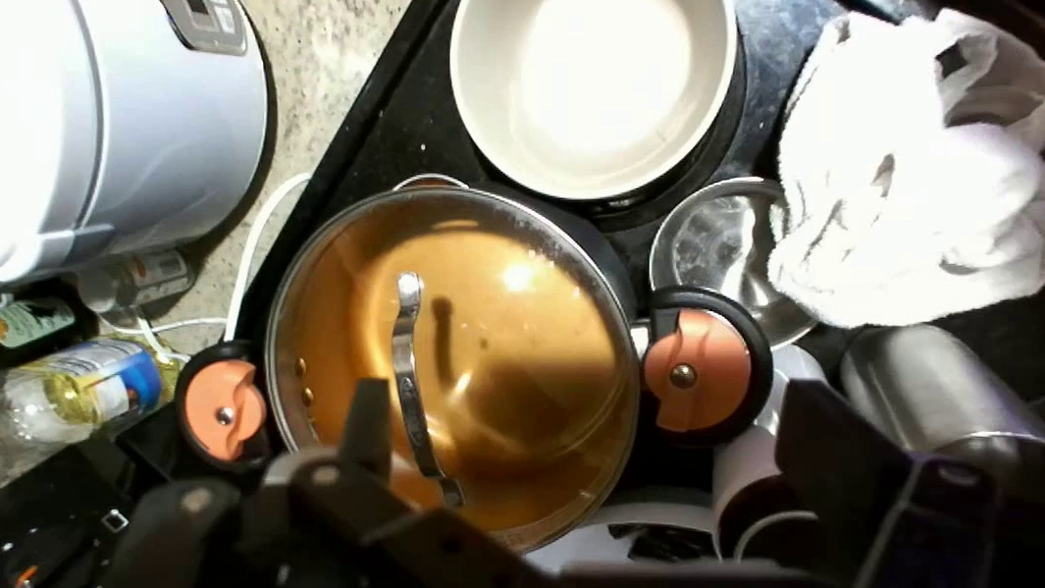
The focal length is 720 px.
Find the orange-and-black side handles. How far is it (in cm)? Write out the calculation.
Pixel: (702, 366)
Opposite edges: (695, 444), (719, 295)
Apparent size = √((719 − 695)² + (444 − 295)²) = 151 px
Physical size ≈ 7.8 cm
Depth = focal length × physical size / apparent size = 720 × 7.8 / 151 = 37.2 cm
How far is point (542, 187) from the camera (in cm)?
42.5
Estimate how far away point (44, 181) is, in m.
0.426
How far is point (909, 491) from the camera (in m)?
0.110
